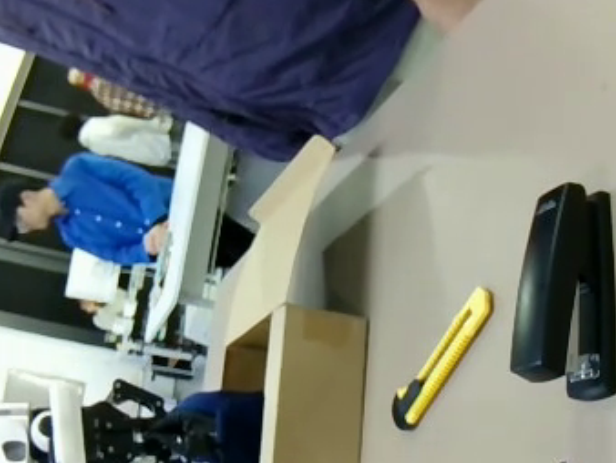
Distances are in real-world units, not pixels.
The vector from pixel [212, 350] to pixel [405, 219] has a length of 73.3 centimetres.
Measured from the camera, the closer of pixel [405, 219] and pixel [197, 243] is pixel [405, 219].
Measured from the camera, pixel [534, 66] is 46.8 centimetres away.
